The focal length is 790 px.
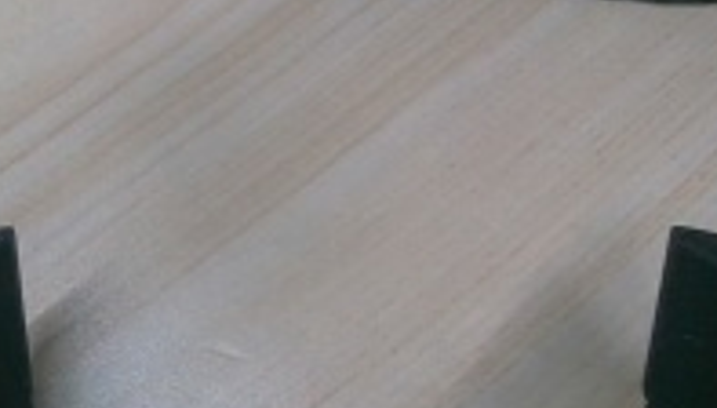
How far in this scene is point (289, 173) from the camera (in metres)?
0.118

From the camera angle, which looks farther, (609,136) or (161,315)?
(609,136)

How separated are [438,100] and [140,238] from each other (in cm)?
5.2

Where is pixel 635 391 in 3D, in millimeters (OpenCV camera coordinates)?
(35, 24, 107)

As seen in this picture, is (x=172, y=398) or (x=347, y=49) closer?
(x=172, y=398)

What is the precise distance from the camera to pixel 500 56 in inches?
5.26

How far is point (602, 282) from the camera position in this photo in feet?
0.376

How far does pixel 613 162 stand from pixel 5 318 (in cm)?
9.0

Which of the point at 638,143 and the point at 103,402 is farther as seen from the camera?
the point at 638,143

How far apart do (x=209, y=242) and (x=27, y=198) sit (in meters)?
0.028

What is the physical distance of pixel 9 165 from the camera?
113mm

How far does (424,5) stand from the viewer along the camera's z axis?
0.138 meters

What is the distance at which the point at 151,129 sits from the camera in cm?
11.9

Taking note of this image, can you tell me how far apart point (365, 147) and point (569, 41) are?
0.041 metres

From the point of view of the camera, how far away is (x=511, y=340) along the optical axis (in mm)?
109

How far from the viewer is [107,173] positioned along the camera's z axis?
0.114 m

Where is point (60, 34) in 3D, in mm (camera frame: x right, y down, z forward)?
(-49, -28, 126)

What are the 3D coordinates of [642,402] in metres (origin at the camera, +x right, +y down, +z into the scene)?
(0.036, 0.026, 0.106)

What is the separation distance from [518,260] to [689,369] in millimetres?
31

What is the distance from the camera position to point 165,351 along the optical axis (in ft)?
0.334

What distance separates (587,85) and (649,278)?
3.4cm
